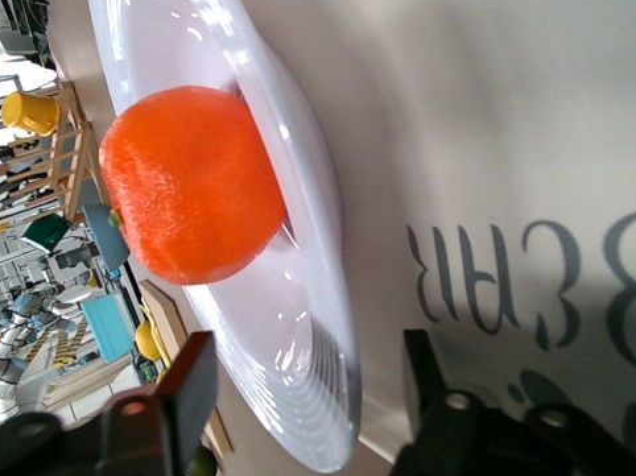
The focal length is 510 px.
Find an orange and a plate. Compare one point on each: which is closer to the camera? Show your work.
Orange: pixel (186, 185), depth ≈ 15.9 cm
Plate: pixel (246, 45), depth ≈ 10.7 cm
Comparison: 10.7 < 15.9
Answer: plate
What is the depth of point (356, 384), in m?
0.133
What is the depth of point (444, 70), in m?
0.117
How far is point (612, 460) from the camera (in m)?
0.092
